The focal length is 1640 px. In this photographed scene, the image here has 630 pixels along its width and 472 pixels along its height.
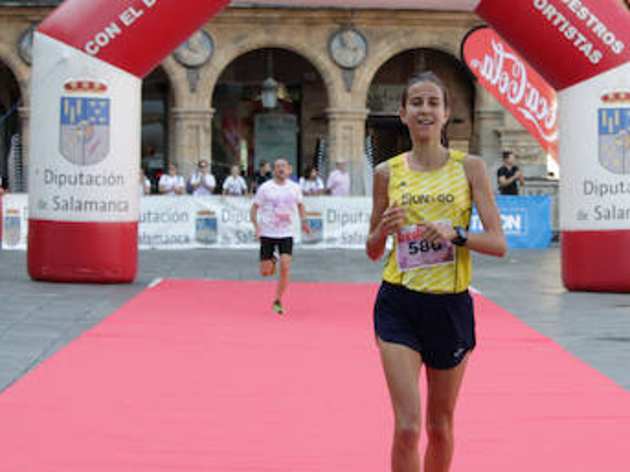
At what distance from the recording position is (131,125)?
17.6 m

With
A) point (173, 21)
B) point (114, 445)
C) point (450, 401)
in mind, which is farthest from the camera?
point (173, 21)

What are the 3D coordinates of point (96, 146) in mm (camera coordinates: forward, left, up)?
(17291, 2282, 942)

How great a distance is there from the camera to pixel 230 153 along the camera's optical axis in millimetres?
35788

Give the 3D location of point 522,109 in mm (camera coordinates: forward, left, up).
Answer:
(24566, -3127, 1910)

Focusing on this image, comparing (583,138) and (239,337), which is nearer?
(239,337)

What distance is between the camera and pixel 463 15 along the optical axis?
33584mm

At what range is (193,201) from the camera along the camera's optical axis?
26820 millimetres

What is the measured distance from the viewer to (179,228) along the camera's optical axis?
26.7 metres

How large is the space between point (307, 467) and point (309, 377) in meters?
3.15

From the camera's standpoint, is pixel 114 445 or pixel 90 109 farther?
pixel 90 109

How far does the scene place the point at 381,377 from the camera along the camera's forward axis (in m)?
10.6

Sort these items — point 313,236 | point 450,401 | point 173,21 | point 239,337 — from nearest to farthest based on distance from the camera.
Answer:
point 450,401, point 239,337, point 173,21, point 313,236

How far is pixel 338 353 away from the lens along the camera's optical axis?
12.0 metres

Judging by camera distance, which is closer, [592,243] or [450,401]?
[450,401]

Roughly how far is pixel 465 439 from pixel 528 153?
2575cm

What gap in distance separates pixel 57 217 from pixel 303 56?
17.2 m

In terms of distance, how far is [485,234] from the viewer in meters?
5.62

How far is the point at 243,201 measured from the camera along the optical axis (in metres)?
27.0

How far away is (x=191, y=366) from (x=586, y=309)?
230 inches

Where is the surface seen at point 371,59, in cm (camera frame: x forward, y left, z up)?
(3340, -116, 360)

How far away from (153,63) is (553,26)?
4.25 meters

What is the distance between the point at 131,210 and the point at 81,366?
23.4ft
